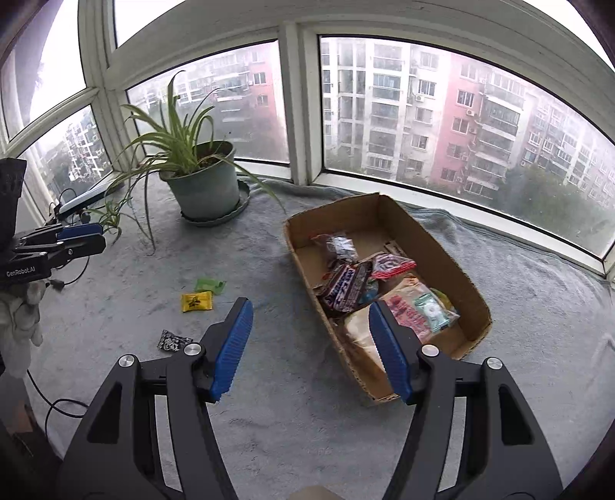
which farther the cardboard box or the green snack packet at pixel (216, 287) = The cardboard box
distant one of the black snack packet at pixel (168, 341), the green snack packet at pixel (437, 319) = The black snack packet
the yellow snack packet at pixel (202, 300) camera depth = 30.2 centimetres
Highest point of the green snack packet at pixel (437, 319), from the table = 6.2 centimetres
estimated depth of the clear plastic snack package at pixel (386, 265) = 26.7 centimetres
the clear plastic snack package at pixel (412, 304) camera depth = 23.4 centimetres
